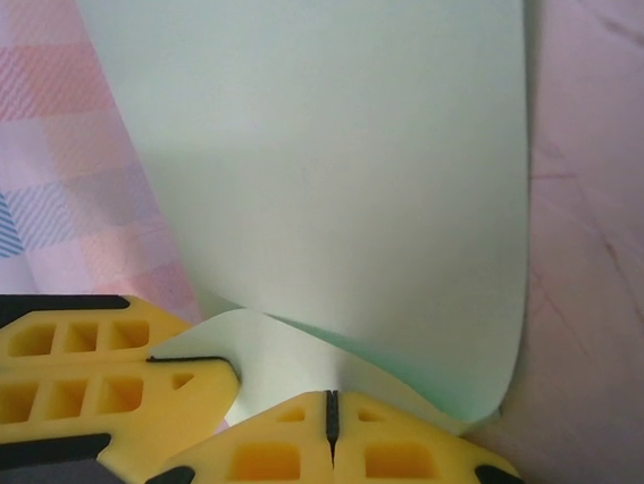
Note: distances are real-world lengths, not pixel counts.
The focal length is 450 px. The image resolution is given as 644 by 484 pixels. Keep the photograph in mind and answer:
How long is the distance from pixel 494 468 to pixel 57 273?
420 mm

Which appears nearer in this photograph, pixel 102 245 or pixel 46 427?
pixel 46 427

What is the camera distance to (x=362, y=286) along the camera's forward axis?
8.0 centimetres

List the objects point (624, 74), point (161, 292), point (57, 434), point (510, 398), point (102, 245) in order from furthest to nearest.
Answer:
point (102, 245) > point (161, 292) > point (57, 434) > point (510, 398) > point (624, 74)

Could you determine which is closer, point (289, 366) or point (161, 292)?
point (289, 366)

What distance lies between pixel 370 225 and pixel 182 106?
6.6 centimetres

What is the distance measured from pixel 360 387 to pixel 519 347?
0.128 feet

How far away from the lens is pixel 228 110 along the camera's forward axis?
0.319 ft

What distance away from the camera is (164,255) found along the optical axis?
0.157m

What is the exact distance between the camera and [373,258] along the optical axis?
7.6cm

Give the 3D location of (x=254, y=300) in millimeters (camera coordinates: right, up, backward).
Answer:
(-17, -15, -114)

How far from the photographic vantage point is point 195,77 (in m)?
0.103

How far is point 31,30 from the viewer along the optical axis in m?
0.199

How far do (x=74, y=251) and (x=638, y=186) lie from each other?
309mm

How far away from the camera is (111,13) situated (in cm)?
12.5

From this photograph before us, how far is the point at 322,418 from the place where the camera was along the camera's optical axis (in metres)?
0.077

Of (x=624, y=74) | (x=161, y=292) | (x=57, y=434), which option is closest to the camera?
(x=624, y=74)

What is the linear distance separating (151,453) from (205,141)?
77mm

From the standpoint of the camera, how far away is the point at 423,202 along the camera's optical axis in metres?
0.064

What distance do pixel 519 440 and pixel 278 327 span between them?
0.059 m

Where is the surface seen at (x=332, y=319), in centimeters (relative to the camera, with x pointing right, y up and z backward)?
(0.2, -1.6, -9.1)

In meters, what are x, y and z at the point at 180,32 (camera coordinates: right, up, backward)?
(-0.032, 0.048, -0.102)

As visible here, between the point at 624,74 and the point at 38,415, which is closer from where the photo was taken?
the point at 624,74
